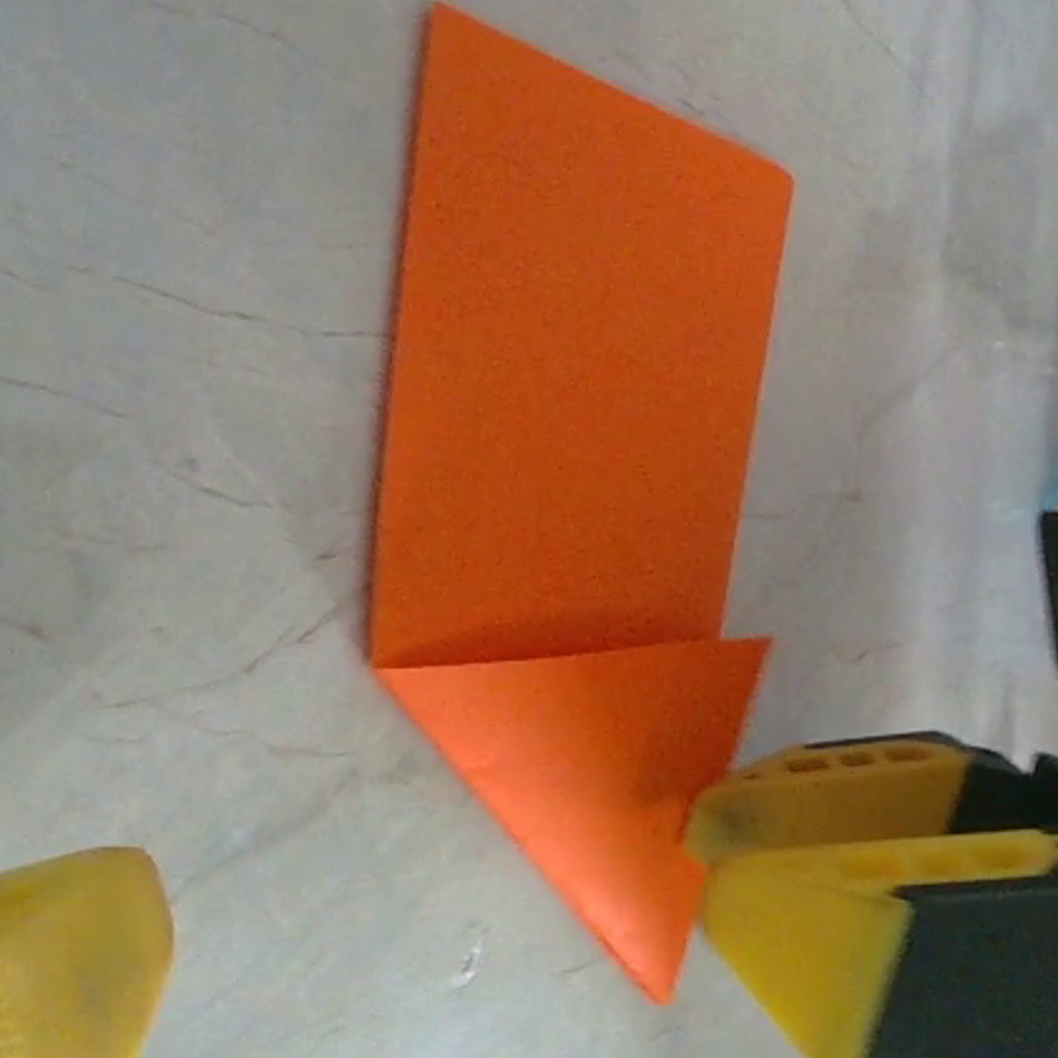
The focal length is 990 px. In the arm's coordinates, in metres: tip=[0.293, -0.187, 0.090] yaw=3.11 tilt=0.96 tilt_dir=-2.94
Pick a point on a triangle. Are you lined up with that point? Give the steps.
Triangle: at (591, 752)
Going straight down, the gripper lands at: (220, 707)
Offset right in the image ≈ 0.067 m
Offset up in the image ≈ -0.034 m
Image right, in the arm's axes = (cos(yaw), sin(yaw)) = (cos(3.11), sin(3.11)) = (-1.000, 0.032)
Image up, in the arm's axes = (-sin(yaw), cos(yaw)) = (-0.032, -1.000)
Move = offset right × image right + offset up × image up = 0.067 × (-1.000, 0.032) + (-0.034) × (-0.032, -1.000) = (-0.066, 0.036) m
New position = tip + move = (0.293, -0.187) + (-0.066, 0.036) = (0.227, -0.151) m
Distance to move = √((-0.066)² + 0.036²) = 0.075 m
Lined up (within 0.02 m)? 0.075 ≥ 0.02, so no
